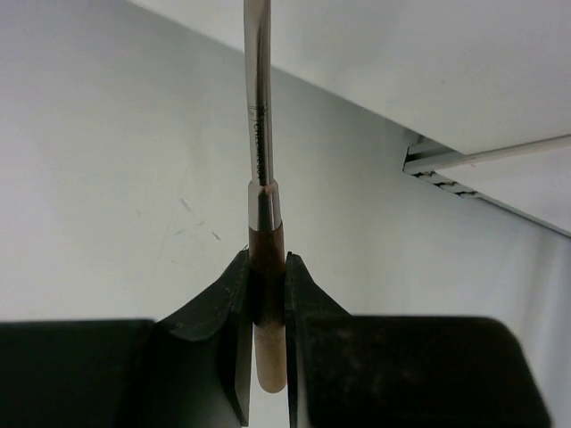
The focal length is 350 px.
* **the surface at (417,238) depth value:** 390 mm
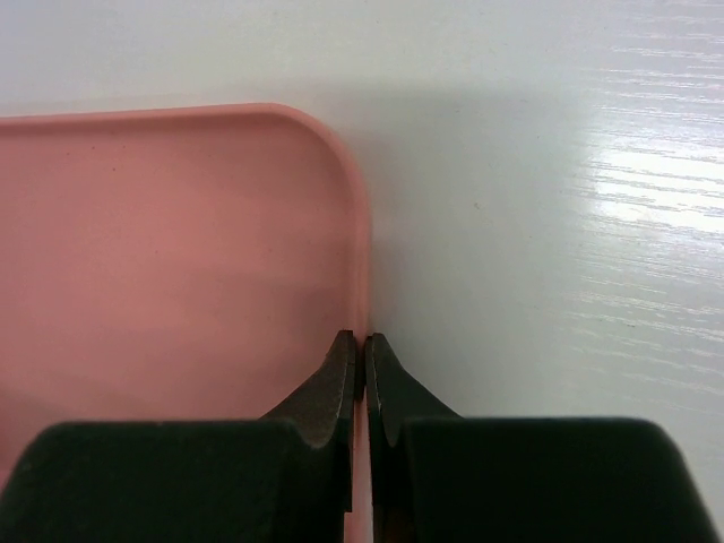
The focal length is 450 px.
* **the surface at (352,283) depth value:** 150 mm
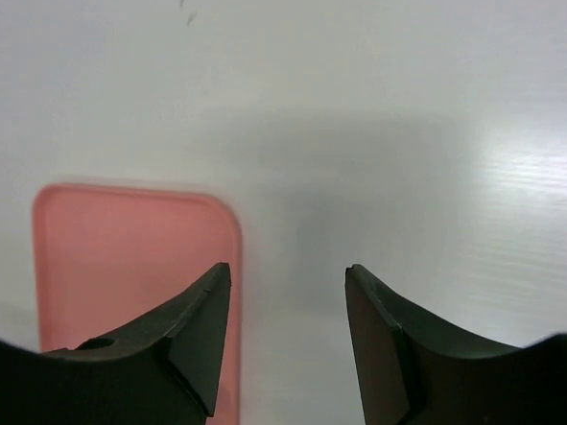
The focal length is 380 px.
* **the surface at (303,120) depth value:** 252 mm
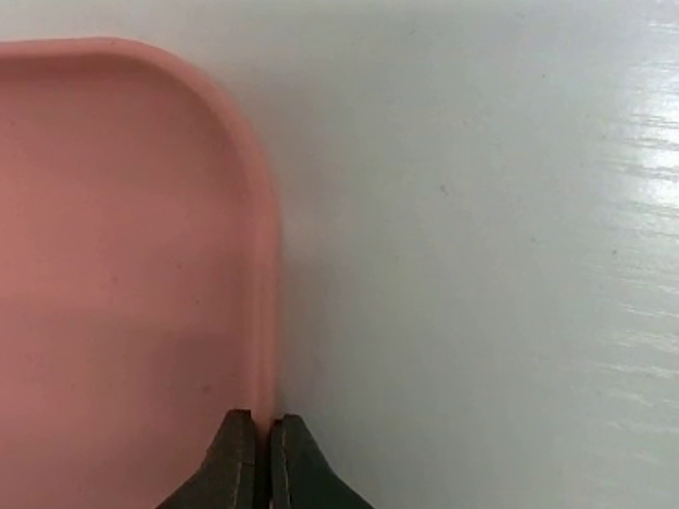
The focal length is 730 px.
* **the surface at (480,299) depth value:** 139 mm
